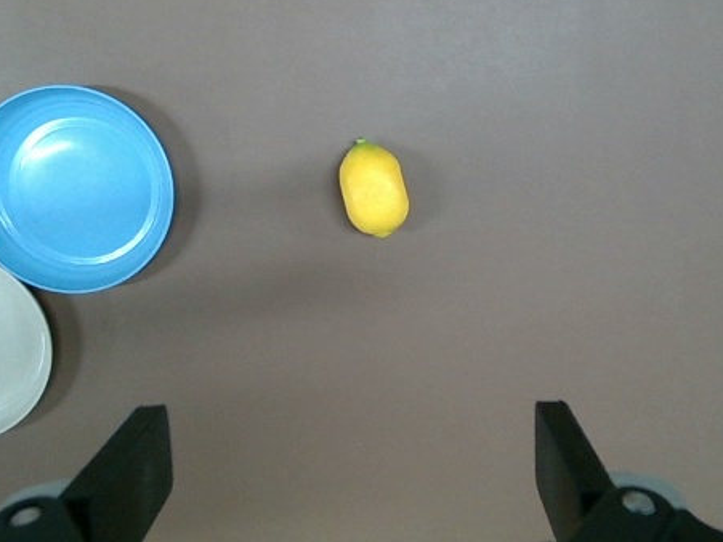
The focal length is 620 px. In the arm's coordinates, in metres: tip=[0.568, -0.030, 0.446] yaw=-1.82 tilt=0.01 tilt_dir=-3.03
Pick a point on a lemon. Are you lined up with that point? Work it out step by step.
Lemon: at (374, 190)
Going straight down, the gripper lands at: (376, 196)
Error right in the picture ≈ -0.002 m
Error up in the picture ≈ 0.006 m
Picture right, in the arm's axes = (cos(yaw), sin(yaw)) = (cos(-1.82), sin(-1.82)) = (-0.247, -0.969)
Picture up, in the arm's axes = (-sin(yaw), cos(yaw)) = (0.969, -0.247)
Move = error right * picture right + error up * picture up = -0.002 * (-0.247, -0.969) + 0.006 * (0.969, -0.247) = (0.006, 0.000) m
New position = tip + move = (0.568, -0.030) + (0.006, 0.000) = (0.574, -0.030) m
Distance to move = sqrt(0.006^2 + 0.000^2) = 0.006 m
Lined up (within 0.02 m)? 0.006 < 0.02, so yes
